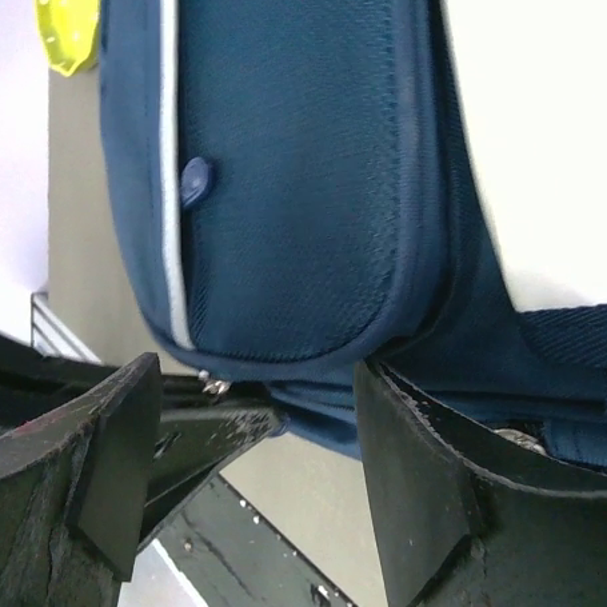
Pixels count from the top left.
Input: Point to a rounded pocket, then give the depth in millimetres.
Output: (299, 166), 148 millimeters
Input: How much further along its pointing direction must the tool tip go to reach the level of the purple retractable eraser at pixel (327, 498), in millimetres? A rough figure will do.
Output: Not in frame
